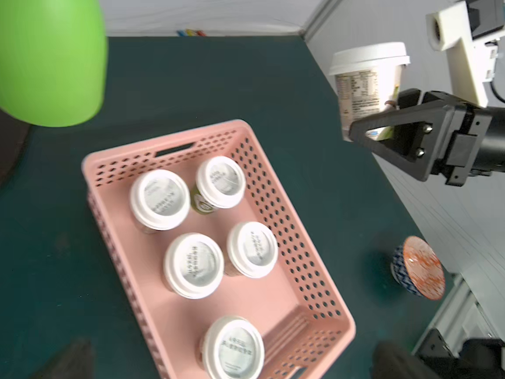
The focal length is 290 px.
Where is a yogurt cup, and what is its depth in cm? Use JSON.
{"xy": [219, 179], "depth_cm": 40.9}
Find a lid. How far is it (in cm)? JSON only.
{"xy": [193, 262], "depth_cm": 35.1}
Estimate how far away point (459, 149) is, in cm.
24.5
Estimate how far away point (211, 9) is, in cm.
59.1
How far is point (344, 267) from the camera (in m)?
0.56
